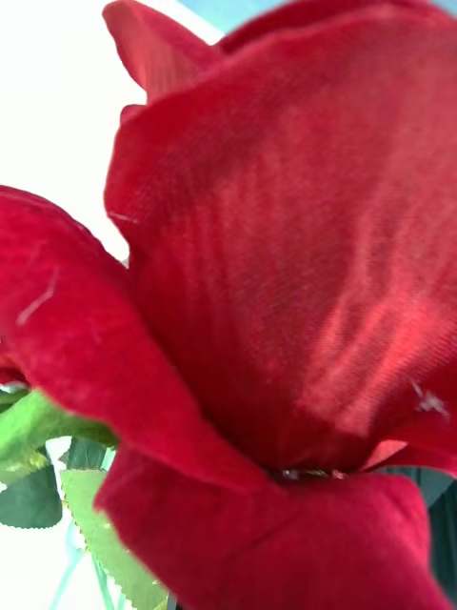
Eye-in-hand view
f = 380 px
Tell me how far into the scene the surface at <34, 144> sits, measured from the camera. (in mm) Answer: About 247 millimetres.
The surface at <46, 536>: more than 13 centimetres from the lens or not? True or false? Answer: true
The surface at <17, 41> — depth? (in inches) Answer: Roughly 9.5 inches from the viewpoint.
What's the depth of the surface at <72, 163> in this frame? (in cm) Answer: That's 25.9 centimetres.
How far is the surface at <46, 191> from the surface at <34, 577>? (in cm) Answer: Close to 25.4 centimetres.
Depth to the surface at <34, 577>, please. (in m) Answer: Maybe 0.241 metres.
